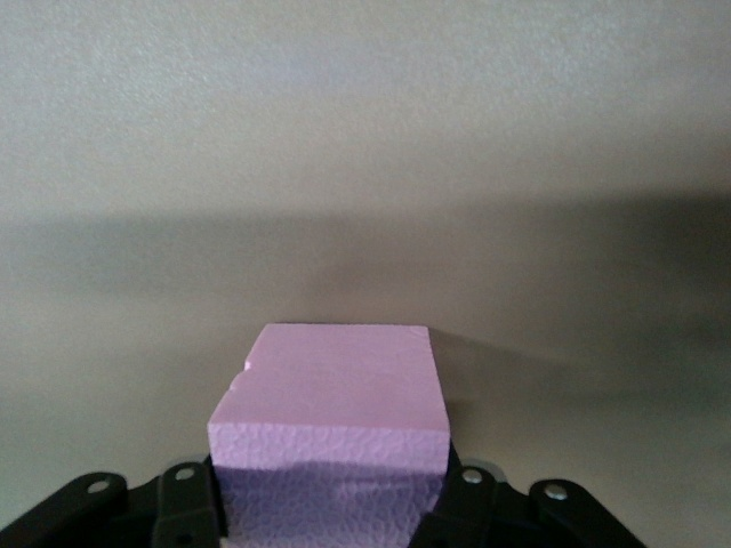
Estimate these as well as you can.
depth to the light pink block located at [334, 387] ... 12.6cm
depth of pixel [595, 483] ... 17.1cm
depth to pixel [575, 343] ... 15.5cm
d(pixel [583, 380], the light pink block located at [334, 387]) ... 9.4cm
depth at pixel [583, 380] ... 15.9cm
